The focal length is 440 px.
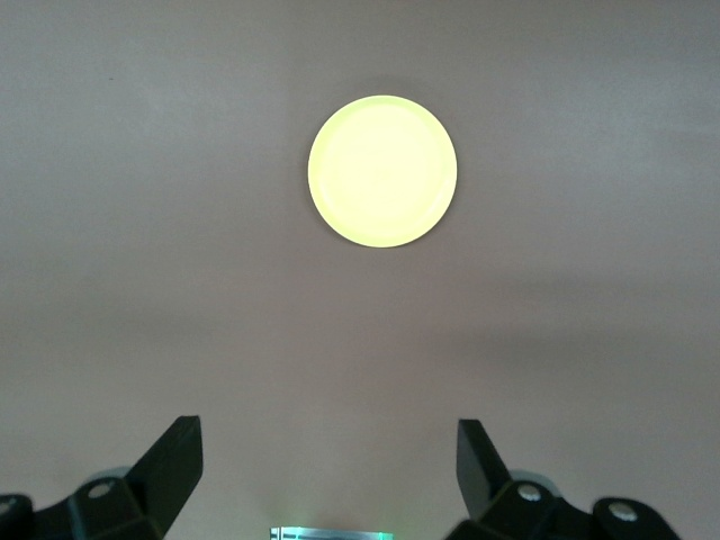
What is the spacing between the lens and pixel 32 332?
61.2 centimetres

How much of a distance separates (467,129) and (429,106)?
0.184 ft

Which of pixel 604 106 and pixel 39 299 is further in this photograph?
pixel 39 299

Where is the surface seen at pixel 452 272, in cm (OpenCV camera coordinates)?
(12.0, 0.1, 58.1)

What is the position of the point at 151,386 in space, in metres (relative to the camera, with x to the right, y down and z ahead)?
(-0.307, 0.166, 0.627)

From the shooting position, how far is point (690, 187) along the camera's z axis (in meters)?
0.55

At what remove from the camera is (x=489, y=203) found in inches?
22.07

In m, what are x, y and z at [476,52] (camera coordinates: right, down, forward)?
(0.137, -0.265, 0.522)

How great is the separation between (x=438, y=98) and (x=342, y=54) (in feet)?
0.42

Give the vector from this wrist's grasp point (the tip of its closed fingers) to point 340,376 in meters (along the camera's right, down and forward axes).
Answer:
(-0.021, 0.088, 0.453)

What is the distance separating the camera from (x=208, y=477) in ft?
2.16

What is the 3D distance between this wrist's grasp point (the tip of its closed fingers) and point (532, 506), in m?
0.08

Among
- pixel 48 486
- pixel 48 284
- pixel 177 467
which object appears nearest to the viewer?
pixel 177 467

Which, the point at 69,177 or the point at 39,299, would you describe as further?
the point at 39,299

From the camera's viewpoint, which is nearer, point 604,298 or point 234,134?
point 234,134

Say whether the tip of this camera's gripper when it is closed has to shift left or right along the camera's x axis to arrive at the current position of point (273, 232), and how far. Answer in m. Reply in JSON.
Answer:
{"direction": "left", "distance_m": 0.106}

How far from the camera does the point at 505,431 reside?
2.068 feet

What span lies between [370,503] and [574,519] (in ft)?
2.08

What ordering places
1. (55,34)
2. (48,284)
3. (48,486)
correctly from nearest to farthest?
(55,34) → (48,284) → (48,486)

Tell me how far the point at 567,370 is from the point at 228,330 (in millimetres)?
477

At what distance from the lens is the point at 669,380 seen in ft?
2.00

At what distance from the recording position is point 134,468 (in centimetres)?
11.6

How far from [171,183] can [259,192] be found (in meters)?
0.12

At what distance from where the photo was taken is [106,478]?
0.377ft

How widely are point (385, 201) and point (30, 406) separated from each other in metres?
0.60

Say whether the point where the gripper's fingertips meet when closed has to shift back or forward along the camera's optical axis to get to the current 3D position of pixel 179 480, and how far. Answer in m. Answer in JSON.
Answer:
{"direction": "back", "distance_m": 0.031}

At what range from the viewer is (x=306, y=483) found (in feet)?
2.15
